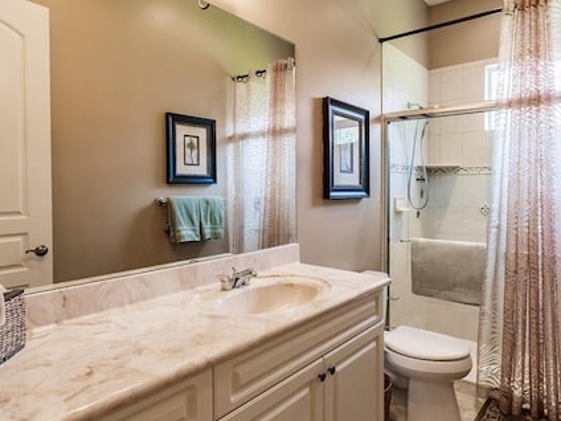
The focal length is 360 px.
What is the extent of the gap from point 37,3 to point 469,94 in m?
2.89

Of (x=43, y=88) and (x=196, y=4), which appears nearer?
(x=43, y=88)

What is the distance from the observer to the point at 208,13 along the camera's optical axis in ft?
4.99

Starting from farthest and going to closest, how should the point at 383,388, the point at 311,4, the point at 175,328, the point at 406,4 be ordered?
the point at 406,4
the point at 311,4
the point at 383,388
the point at 175,328

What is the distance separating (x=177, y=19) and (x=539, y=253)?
6.79ft

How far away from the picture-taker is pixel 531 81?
5.93ft

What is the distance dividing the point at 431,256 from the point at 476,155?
852mm

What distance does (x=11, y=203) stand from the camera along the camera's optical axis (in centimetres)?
111

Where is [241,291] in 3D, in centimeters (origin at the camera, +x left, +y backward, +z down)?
(14, -147, 31)

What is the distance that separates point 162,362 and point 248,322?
283 mm

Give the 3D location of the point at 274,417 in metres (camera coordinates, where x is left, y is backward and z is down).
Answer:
(0.01, -1.11, 0.60)

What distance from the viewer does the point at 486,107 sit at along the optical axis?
6.78ft

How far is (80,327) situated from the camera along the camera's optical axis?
113 centimetres

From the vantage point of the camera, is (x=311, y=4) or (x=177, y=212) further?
(x=311, y=4)

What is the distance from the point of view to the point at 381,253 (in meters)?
2.59

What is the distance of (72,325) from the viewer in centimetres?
116

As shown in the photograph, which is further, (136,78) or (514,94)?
(514,94)

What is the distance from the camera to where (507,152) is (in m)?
1.91

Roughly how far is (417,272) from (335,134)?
1.34 meters

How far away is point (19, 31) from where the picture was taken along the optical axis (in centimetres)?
110

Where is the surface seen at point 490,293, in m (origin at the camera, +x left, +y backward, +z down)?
(-1.25, -2.03, 0.49)

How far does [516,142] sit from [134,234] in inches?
77.2

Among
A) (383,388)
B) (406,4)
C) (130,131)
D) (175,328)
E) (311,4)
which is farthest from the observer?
(406,4)
